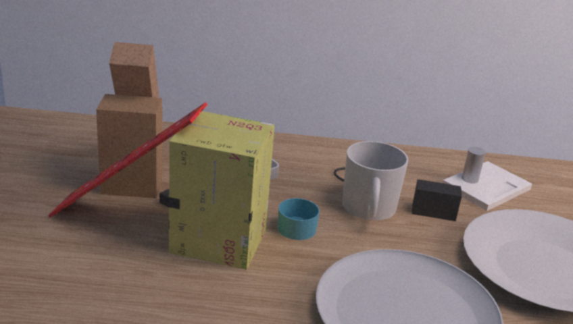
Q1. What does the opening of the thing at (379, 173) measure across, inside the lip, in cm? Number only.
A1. 8.0

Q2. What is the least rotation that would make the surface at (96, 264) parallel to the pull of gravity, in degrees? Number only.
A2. 90

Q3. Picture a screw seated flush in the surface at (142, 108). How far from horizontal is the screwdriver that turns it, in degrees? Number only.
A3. 90

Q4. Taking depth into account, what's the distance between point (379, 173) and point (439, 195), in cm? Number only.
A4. 10.1

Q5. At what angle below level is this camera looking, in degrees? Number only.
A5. 29

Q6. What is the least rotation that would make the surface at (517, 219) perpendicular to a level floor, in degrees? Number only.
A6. 64

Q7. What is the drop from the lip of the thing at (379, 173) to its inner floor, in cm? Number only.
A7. 7.5

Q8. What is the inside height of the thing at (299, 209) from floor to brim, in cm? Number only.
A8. 2.9

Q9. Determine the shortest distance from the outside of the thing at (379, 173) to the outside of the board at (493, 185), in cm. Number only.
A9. 9.9

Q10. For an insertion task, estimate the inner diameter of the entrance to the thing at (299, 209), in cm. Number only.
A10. 5.1

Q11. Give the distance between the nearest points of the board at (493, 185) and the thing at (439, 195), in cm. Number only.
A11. 4.1

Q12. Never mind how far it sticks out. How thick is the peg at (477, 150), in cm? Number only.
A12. 2.6

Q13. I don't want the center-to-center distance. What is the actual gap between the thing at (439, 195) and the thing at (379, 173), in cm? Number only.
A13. 2.0

